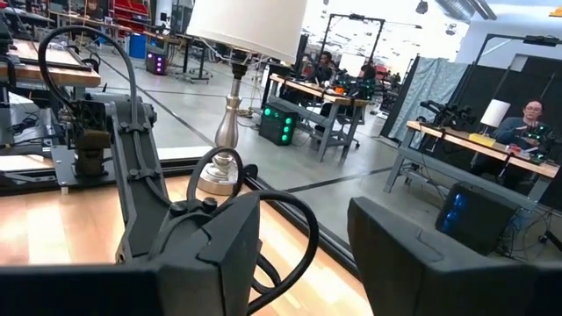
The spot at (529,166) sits 2.37 m from the camera.
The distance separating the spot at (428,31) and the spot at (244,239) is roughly 6.46 m.
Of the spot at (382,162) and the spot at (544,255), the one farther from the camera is the spot at (382,162).
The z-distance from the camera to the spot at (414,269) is 0.06 m.
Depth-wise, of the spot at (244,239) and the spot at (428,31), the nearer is the spot at (244,239).
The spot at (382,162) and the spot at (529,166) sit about 1.98 m from each other.
